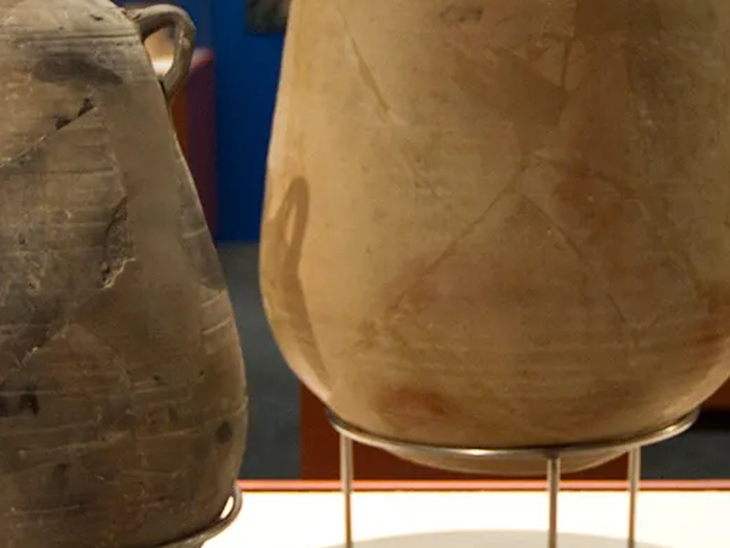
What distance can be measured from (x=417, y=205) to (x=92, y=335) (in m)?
0.42

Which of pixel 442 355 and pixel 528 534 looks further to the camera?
pixel 528 534

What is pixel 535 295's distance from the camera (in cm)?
199

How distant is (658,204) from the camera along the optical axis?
2.01 m

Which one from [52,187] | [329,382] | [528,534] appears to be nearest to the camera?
[52,187]

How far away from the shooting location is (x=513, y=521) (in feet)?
8.86

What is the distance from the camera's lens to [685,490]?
9.27 feet

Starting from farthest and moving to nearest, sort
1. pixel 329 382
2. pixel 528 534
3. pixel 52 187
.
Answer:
pixel 528 534 → pixel 329 382 → pixel 52 187

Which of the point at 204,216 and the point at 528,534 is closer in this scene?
the point at 204,216

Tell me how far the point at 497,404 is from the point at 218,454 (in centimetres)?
35

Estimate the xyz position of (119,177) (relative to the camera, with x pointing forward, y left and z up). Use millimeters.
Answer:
(1789, 233, 92)

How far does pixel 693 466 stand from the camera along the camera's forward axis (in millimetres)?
3916

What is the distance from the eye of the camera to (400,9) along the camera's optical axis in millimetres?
2005

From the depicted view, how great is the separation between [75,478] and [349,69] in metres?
0.57

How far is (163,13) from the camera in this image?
6.20 feet

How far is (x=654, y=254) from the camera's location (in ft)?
6.61

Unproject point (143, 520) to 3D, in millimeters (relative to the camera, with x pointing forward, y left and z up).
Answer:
(1798, 212, -236)

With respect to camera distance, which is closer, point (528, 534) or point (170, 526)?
point (170, 526)

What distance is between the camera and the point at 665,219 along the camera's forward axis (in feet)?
6.61

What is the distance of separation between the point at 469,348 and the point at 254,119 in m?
2.50

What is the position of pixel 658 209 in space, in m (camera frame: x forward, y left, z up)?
(2.01, -0.32, 0.07)

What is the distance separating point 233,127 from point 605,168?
250cm

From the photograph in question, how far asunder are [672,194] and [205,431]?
580mm
